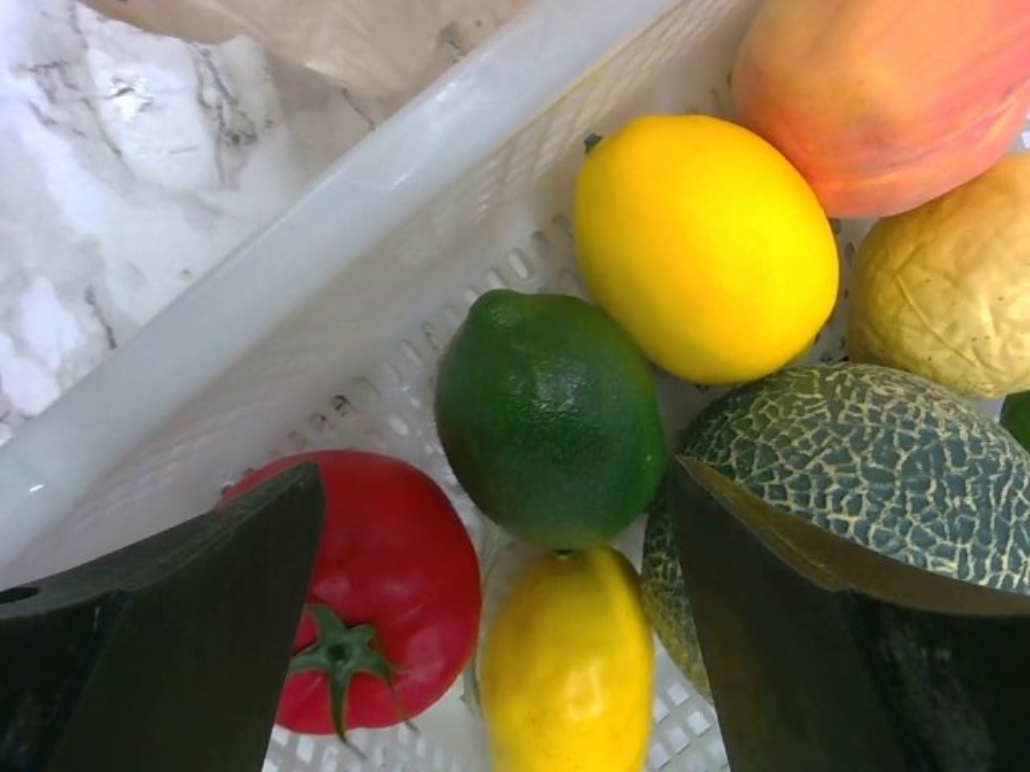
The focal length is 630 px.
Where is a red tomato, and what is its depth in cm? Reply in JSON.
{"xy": [395, 579], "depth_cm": 15.9}
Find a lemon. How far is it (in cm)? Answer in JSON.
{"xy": [705, 248], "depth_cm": 15.7}
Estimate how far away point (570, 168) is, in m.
0.196
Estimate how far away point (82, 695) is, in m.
0.067
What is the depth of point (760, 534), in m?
0.095
